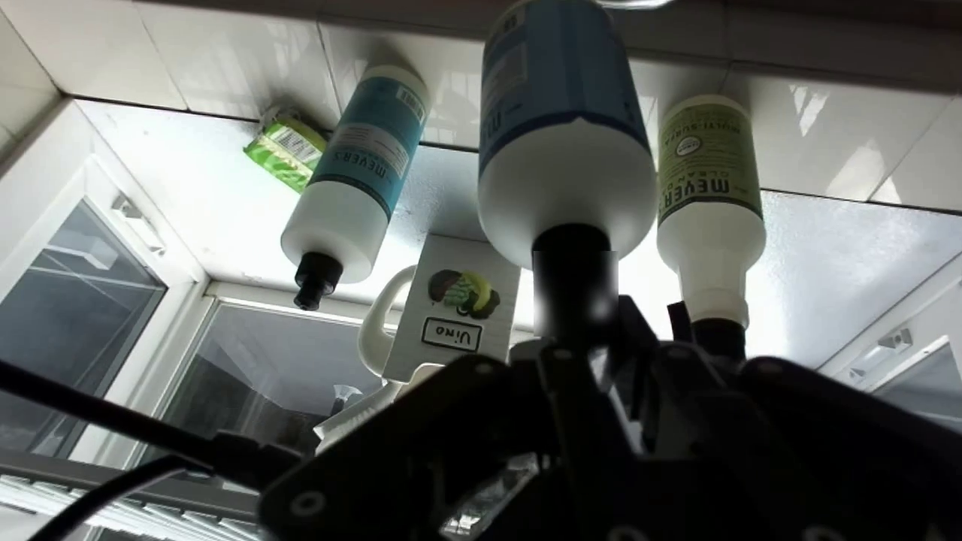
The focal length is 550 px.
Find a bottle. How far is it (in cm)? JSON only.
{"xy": [332, 237], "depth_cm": 34.8}
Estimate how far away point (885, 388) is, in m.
0.603
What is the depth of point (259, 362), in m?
0.958
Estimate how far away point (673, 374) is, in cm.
11.9
